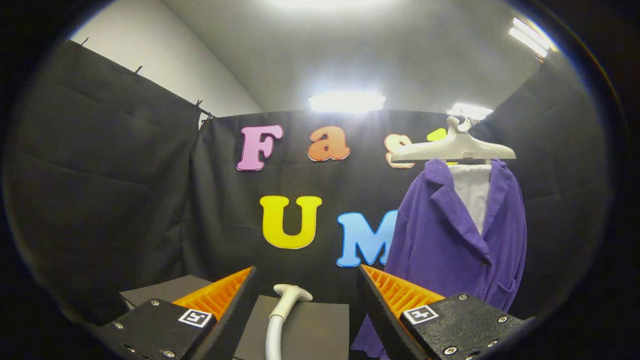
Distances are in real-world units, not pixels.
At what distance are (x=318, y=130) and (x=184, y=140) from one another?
839mm

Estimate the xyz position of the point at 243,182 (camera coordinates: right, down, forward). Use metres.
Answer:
(-0.407, 0.012, 1.030)

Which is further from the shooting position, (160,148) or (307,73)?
(307,73)

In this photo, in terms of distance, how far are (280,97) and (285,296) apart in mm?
3031

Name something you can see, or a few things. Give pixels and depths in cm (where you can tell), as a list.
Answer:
- limp hose (273, 347)
- purple coat (457, 243): 33.8 cm

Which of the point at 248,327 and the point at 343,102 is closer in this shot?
the point at 248,327

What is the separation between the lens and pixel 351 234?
0.92m

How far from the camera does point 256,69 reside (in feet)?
6.88

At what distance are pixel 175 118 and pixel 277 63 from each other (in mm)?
1650

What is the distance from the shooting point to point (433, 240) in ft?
1.16

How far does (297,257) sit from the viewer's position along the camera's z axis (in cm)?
90.3

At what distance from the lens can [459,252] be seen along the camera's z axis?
329 mm

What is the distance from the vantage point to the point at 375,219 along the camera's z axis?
0.94 m

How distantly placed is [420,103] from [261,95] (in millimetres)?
2517

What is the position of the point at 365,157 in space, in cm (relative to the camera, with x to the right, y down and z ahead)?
(24.4, -13.6, 104.4)

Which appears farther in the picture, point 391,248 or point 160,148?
point 160,148

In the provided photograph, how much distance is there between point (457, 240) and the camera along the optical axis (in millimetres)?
339

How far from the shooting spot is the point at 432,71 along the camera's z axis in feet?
6.44
